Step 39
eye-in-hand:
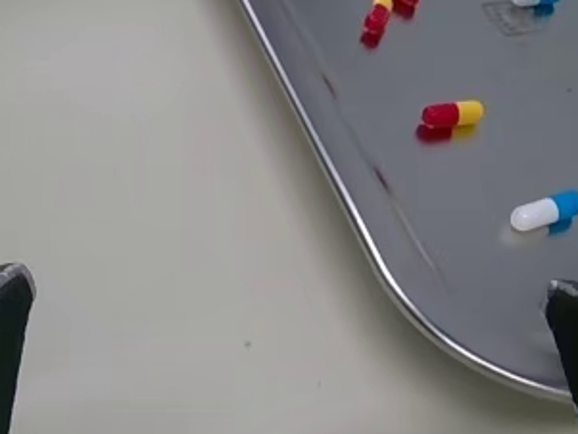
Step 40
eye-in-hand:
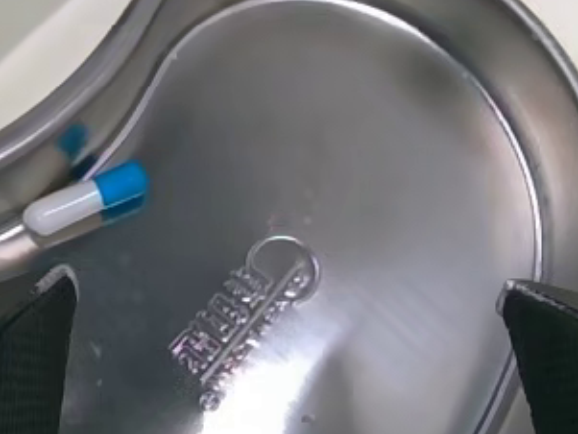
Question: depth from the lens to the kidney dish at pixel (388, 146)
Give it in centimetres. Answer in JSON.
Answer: {"result_cm": 17.6}

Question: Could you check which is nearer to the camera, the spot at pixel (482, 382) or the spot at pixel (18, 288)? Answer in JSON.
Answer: {"result": "spot at pixel (18, 288)"}

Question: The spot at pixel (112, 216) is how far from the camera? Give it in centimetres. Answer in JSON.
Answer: {"result_cm": 15.4}

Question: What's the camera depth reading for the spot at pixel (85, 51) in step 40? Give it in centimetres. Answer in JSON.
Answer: {"result_cm": 16.9}

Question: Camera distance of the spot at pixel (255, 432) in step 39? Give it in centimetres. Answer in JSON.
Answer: {"result_cm": 17.1}

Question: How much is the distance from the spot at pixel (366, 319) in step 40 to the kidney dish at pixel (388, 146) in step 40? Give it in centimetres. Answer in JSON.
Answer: {"result_cm": 4.1}

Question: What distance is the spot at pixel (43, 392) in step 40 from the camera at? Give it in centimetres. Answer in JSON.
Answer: {"result_cm": 8.3}

